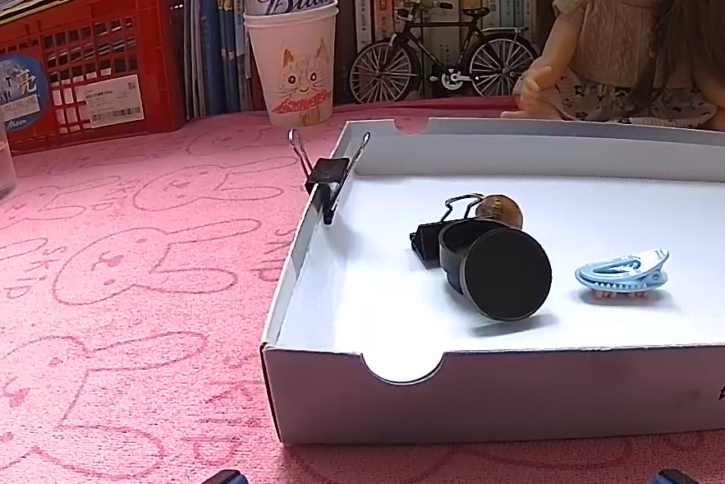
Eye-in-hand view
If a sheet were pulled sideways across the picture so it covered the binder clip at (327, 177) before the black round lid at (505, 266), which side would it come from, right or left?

Left.

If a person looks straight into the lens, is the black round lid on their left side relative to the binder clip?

Yes.

